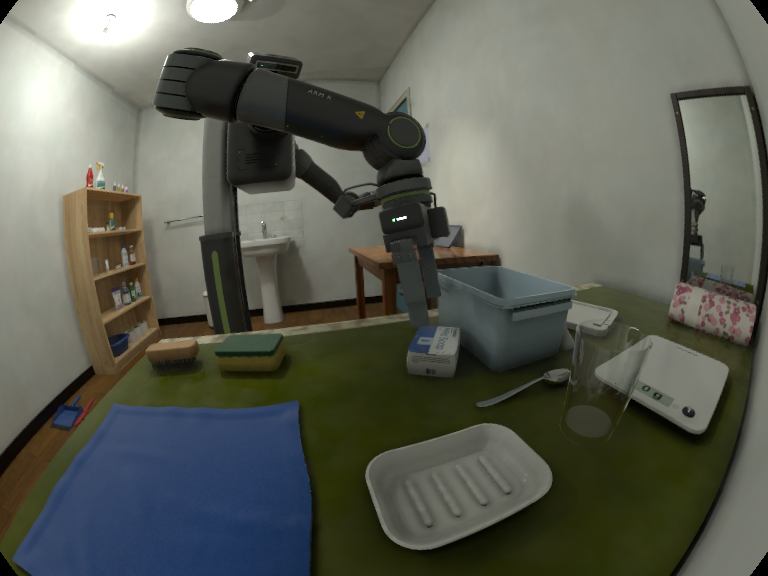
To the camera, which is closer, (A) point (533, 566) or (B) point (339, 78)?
(A) point (533, 566)

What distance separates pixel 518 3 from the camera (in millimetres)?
677

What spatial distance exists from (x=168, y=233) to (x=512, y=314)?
3.297 m

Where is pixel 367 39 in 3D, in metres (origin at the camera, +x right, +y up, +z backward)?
(-0.143, 2.156, -1.761)

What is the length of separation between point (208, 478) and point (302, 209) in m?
2.863

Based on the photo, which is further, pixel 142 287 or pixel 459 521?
pixel 142 287

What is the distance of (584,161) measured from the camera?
2.337 feet

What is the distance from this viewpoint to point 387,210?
0.293 m

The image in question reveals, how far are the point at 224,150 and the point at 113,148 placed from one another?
2.573m

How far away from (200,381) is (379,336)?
292 mm

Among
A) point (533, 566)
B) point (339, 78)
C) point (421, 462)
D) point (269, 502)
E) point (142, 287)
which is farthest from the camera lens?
point (339, 78)

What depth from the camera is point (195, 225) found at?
2460 millimetres

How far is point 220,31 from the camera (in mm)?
1249

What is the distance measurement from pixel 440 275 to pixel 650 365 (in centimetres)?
35.2

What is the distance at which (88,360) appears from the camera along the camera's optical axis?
130.5 centimetres

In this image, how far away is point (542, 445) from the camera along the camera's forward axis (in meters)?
0.195

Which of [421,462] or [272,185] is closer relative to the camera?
[421,462]

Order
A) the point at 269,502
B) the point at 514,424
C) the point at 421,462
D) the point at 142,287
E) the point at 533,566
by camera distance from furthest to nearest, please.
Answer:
the point at 142,287 → the point at 514,424 → the point at 421,462 → the point at 269,502 → the point at 533,566

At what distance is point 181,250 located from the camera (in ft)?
8.085

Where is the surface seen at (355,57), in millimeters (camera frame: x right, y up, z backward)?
(-275, 2222, -2059)

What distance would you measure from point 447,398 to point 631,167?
0.855 m

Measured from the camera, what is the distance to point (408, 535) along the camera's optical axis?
0.415 ft

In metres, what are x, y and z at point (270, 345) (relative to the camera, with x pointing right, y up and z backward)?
(-0.157, -0.080, -0.362)
